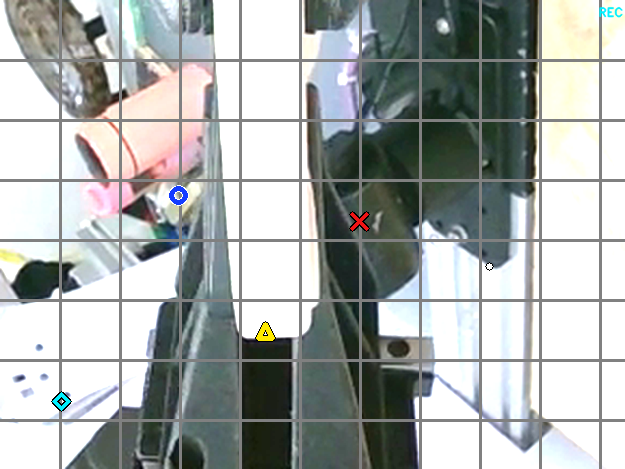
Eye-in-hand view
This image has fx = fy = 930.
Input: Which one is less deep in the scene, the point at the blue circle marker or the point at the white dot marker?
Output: The point at the white dot marker.
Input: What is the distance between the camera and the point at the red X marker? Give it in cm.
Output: 51.7 cm.
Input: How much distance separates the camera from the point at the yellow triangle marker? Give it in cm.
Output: 14.6 cm.
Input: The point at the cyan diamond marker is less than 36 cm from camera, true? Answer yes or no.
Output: No.
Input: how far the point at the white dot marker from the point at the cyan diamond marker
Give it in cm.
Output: 29.9 cm.
